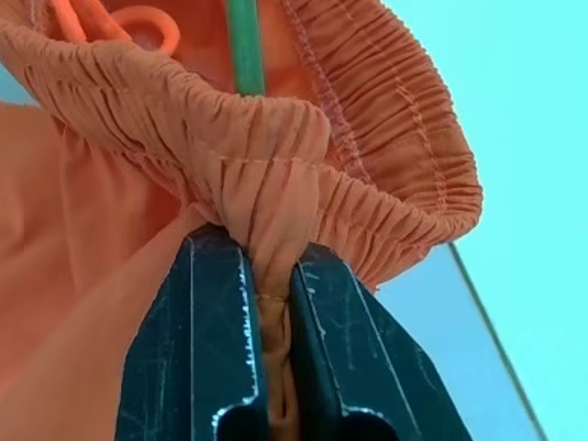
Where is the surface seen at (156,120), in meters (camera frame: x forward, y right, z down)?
(0.091, -0.021, -0.016)

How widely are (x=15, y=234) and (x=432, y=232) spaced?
19.0 cm

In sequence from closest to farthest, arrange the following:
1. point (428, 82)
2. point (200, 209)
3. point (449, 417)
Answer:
point (449, 417)
point (200, 209)
point (428, 82)

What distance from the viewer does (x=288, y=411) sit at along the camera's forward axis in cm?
7.1

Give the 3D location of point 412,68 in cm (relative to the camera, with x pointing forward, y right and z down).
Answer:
(13.3, 2.5, -3.3)

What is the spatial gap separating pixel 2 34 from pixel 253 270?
68 mm

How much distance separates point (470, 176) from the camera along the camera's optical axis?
5.13 inches

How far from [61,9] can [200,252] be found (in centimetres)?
7.8

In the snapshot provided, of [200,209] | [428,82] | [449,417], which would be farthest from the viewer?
[428,82]

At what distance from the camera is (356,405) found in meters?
0.06

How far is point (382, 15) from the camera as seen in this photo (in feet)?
0.43

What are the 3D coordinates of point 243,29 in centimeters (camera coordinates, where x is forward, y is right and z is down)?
(12.0, -1.0, -3.9)

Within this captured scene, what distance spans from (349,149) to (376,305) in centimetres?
6.8

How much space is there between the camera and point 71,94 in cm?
10.1

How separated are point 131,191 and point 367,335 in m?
0.08

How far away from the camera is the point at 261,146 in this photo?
0.268 feet

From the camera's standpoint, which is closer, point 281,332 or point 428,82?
point 281,332

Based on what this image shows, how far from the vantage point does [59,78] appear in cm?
10.0

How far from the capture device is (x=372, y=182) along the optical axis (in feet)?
0.44

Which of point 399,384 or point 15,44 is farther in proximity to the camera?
point 15,44

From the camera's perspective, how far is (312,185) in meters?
0.08

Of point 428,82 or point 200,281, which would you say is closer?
point 200,281
